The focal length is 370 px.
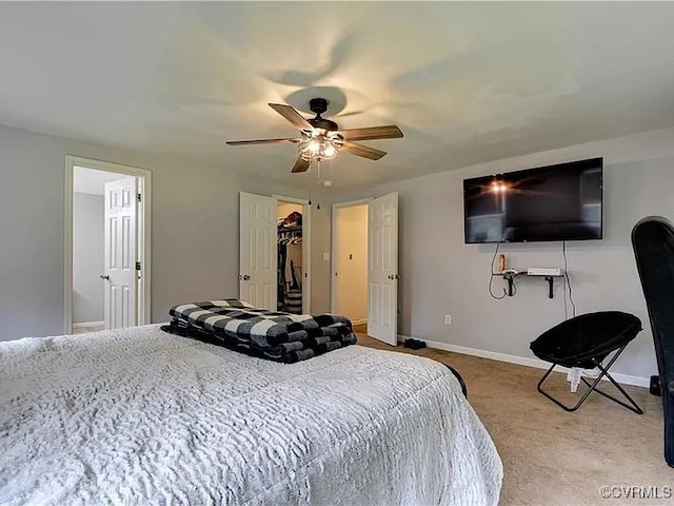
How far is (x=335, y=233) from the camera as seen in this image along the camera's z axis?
19.6 ft

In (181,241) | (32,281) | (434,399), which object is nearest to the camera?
(434,399)

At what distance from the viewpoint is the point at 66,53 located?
1989 millimetres

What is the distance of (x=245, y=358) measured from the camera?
147cm

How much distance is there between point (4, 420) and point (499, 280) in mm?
4228

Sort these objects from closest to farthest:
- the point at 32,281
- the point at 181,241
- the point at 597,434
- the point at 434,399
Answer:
the point at 434,399, the point at 597,434, the point at 32,281, the point at 181,241

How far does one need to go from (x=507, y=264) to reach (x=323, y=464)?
383 cm

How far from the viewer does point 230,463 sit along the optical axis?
0.75m

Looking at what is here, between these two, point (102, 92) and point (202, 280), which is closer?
point (102, 92)

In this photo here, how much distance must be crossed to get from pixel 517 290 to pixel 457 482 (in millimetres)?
3241

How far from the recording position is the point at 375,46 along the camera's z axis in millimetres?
1920

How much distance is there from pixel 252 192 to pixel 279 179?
0.43 metres

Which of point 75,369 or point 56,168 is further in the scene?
point 56,168

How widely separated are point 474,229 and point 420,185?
1.05 metres

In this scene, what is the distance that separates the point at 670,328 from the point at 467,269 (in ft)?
8.28

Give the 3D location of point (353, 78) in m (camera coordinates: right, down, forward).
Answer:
(0.10, -1.05, 2.25)

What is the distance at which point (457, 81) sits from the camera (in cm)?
229

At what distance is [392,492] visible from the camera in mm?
1016

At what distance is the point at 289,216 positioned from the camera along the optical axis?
6379 mm

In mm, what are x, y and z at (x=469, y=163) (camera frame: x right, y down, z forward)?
(1517, -1021, 4262)

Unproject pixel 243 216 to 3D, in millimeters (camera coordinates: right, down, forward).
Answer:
(-1182, -461, 4711)

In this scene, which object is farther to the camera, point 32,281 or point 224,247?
point 224,247

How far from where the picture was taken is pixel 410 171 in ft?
15.1
